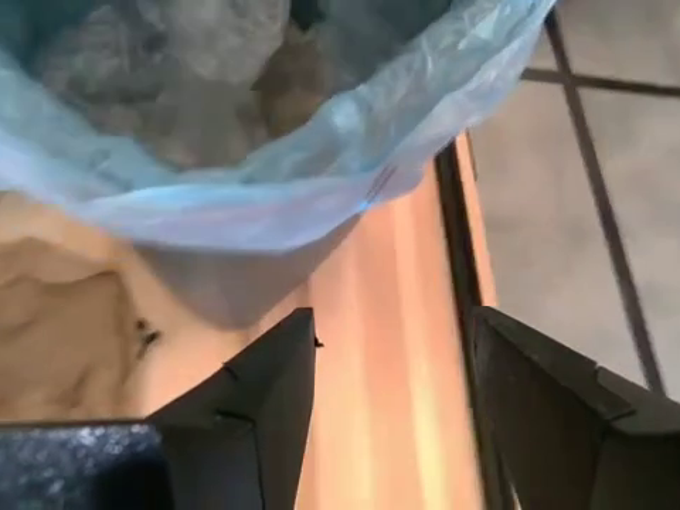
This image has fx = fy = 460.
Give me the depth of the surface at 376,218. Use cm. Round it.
46

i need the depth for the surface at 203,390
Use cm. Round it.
7

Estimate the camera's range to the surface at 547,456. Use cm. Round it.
7

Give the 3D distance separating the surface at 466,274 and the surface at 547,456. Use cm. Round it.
38

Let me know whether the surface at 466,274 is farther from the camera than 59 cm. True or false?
false

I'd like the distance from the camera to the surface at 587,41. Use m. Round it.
1.99

